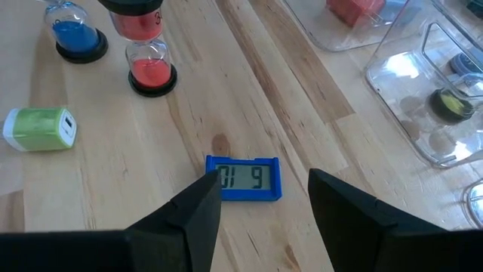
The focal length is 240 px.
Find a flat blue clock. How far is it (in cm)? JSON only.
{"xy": [243, 179], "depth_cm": 20.2}
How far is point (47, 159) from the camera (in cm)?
19.6
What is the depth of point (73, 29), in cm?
22.1
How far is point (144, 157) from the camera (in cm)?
20.9
